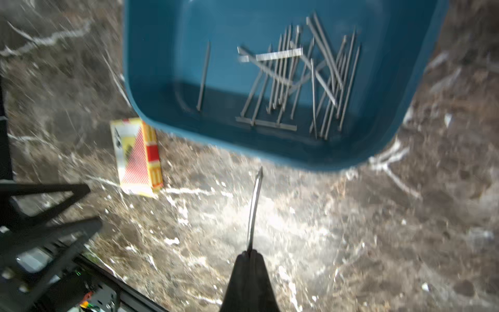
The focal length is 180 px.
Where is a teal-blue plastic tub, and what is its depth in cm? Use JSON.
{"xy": [170, 28], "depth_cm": 21.4}
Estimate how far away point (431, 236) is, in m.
0.172
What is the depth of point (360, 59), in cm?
16.4
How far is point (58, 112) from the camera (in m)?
0.326
